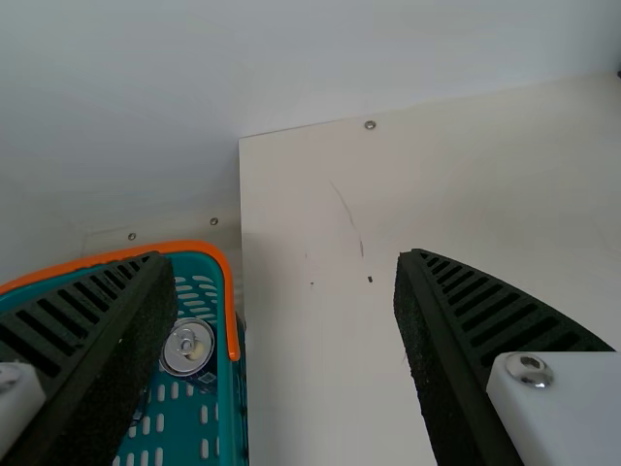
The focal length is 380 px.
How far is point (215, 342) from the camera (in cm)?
34.7
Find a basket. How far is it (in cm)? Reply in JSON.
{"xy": [190, 427], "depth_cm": 45.2}
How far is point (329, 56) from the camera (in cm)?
40.7
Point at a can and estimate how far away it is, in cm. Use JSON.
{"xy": [188, 358], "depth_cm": 34.3}
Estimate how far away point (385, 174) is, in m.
0.435
